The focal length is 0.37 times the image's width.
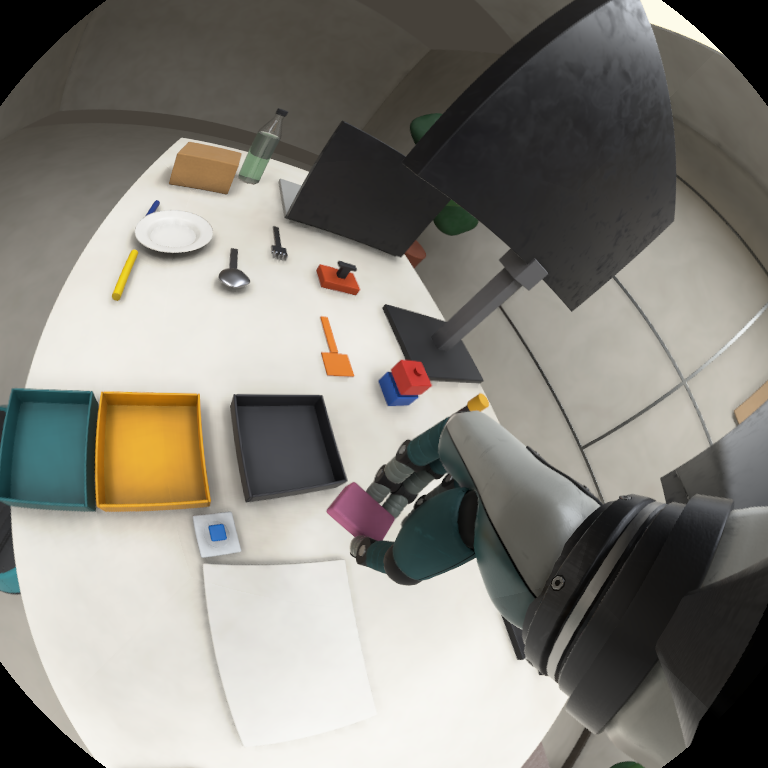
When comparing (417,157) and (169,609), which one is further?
(417,157)

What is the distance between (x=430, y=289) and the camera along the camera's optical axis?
281.5cm

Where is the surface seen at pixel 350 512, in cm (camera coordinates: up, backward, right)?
(-8.0, -16.5, -2.1)

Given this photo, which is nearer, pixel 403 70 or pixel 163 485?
pixel 163 485

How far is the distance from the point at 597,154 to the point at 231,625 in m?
0.755

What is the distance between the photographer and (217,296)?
386 mm

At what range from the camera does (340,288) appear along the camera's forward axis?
1.889 ft

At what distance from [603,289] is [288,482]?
2225 mm

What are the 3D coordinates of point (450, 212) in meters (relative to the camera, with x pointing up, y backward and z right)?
(1.281, -1.830, 0.497)

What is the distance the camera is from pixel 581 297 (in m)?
0.652

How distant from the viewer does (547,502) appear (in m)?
0.065

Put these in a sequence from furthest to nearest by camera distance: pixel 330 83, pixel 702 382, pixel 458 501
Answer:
pixel 330 83 → pixel 702 382 → pixel 458 501

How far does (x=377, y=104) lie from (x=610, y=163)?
235.99 inches

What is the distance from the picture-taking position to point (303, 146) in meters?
4.007

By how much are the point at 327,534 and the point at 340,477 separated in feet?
0.238

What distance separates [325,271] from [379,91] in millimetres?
5919

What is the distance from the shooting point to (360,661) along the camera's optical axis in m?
0.211

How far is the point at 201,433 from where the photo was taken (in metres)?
0.250

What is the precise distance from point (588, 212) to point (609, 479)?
1907 millimetres

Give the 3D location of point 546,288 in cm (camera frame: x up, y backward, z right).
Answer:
(74.3, -189.1, 126.5)

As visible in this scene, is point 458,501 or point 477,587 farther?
point 477,587

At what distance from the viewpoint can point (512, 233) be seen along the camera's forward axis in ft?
1.252

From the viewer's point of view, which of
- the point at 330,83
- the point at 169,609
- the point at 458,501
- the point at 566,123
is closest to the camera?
the point at 458,501
